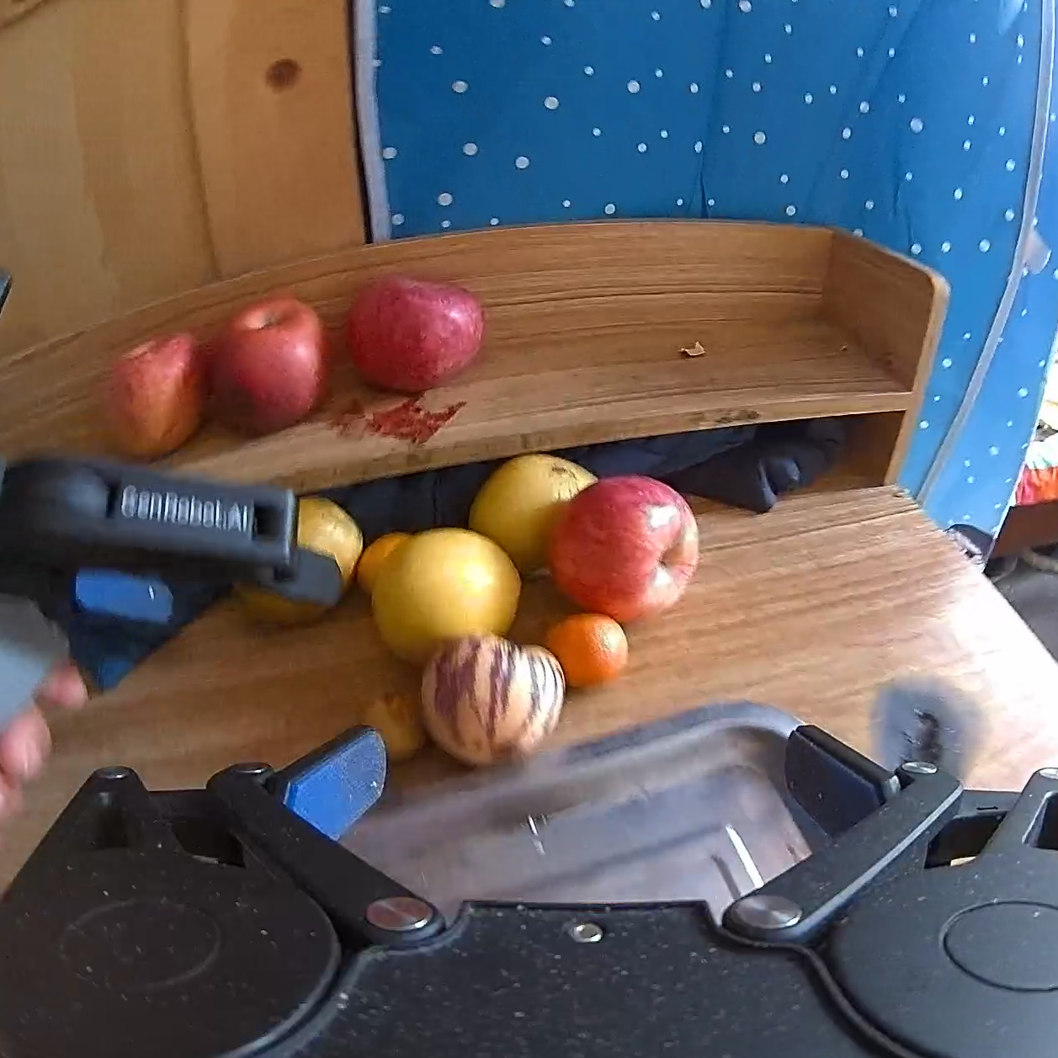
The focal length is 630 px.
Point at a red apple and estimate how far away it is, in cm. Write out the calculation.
Position in the image: (626, 541)
Edges: (593, 610), (658, 482)
Apparent size = sqrt((658 - 593)^2 + (610 - 482)^2) = 144 px
Physical size ≈ 6.0 cm
Depth = focal length * physical size / apparent size = 630 * 6.0 / 144 = 26.2 cm
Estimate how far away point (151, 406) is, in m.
0.24
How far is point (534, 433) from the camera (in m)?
0.28
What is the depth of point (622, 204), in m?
0.32
